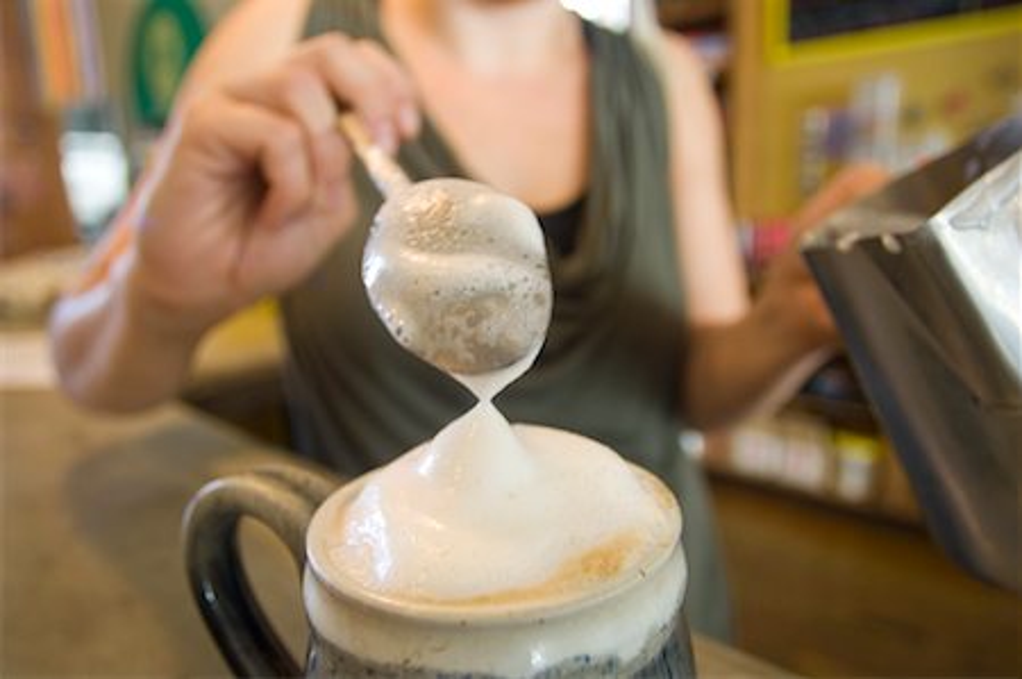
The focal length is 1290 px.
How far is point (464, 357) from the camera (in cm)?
33.1
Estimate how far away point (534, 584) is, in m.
0.299
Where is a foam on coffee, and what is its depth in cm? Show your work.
Pixel: (498, 516)
Opposite edges: (339, 530), (666, 503)
Apparent size = sqrt((666 - 339)^2 + (530 - 503)^2) = 328 px
Actual size ≈ 8.0 cm
Distance from the camera = focal length * actual size / apparent size = 1290 * 8.0 / 328 = 31.5 cm
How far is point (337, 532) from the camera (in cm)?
31.8
